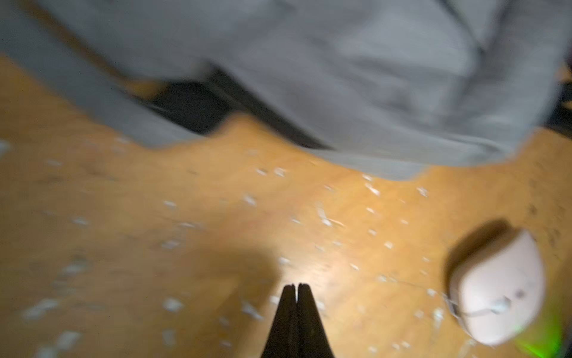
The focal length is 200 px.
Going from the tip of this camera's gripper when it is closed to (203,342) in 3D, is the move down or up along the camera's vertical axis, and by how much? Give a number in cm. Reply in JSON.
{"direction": "down", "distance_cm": 2.3}

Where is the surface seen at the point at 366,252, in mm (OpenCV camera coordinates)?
(53, 46, 133)

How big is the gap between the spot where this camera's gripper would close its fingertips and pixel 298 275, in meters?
0.02

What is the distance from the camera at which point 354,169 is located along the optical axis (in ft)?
0.44

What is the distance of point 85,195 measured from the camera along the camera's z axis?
0.09 m

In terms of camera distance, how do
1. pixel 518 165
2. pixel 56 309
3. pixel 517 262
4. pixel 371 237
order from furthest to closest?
pixel 518 165, pixel 517 262, pixel 371 237, pixel 56 309

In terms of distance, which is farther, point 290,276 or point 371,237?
point 371,237

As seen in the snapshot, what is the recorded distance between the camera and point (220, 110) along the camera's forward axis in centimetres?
10.2

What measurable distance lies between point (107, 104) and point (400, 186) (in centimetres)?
17.8

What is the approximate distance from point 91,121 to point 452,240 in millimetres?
245

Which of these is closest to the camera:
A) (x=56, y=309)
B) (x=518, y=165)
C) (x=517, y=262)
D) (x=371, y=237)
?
(x=56, y=309)

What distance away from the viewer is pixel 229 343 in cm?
9.9

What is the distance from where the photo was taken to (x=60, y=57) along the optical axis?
82 mm

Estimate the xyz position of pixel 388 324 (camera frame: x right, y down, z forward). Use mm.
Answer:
(69, 93, 134)

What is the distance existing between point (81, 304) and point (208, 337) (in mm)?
55

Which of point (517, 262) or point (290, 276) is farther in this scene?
point (517, 262)

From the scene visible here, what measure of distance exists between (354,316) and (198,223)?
10.9 centimetres

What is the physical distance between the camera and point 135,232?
0.09 metres

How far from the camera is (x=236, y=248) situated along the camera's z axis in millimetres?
104

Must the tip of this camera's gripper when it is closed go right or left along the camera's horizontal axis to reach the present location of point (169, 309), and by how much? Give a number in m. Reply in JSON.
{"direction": "left", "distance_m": 0.054}

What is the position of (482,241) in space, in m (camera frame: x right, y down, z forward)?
(0.174, 0.053, 0.178)

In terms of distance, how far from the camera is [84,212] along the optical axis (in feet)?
0.28

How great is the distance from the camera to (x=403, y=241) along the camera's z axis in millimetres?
145

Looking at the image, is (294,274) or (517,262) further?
(517,262)

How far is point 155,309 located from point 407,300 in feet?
0.51

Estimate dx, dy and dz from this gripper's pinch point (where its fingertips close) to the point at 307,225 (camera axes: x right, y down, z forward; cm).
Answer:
(1.2, -2.4, 2.4)
